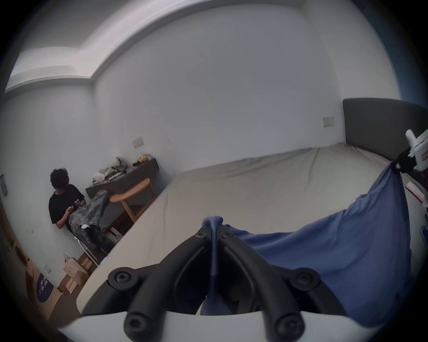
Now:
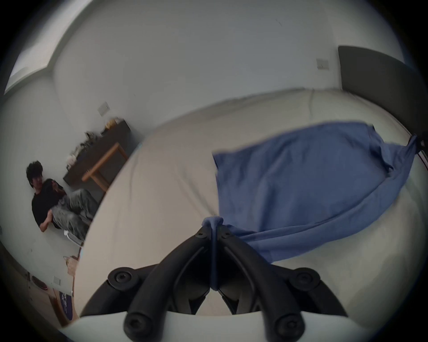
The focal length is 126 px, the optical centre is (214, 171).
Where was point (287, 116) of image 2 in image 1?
[290, 181]
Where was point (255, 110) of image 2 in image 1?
[267, 173]
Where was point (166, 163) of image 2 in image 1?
[196, 209]
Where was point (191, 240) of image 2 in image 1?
on the gripper
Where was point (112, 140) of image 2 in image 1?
[143, 175]
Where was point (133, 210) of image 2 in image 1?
[168, 239]
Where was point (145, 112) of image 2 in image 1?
[175, 157]
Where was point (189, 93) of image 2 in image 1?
[215, 148]
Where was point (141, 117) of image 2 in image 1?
[171, 160]
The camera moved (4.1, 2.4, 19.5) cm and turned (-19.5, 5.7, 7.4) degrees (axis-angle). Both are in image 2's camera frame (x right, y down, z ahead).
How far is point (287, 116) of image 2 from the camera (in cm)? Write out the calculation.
Same point in image 1: (290, 181)
Lens distortion: too large to triangulate
Depth: about 47.9 cm
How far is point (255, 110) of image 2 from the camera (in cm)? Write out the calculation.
Same point in image 1: (267, 173)
Lens distortion: too large to triangulate
Depth: about 61.4 cm
